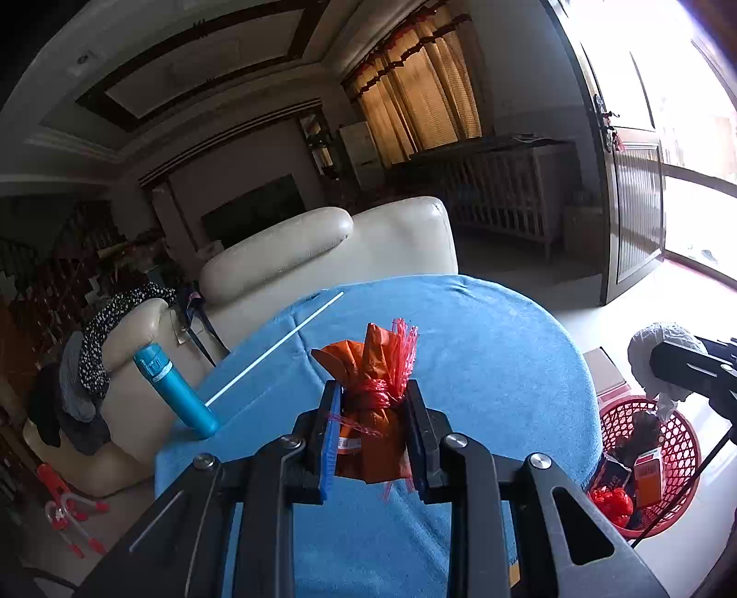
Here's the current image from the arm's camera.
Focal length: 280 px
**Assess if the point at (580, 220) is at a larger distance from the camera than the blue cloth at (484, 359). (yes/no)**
yes

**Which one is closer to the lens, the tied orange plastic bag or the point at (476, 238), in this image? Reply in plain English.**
In the depth comparison of the tied orange plastic bag and the point at (476, 238), the closer one is the tied orange plastic bag.

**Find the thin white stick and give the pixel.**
(273, 347)

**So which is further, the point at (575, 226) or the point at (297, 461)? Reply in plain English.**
Comparing how far the point at (575, 226) and the point at (297, 461) are from the camera, the farther is the point at (575, 226).

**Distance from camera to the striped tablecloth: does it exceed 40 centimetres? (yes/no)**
The camera can't see the striped tablecloth from here.

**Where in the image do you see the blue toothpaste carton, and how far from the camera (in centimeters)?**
I can't spot any blue toothpaste carton.

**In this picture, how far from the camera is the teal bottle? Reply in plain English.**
The camera is separated from the teal bottle by 42.7 centimetres.

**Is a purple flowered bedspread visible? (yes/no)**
no

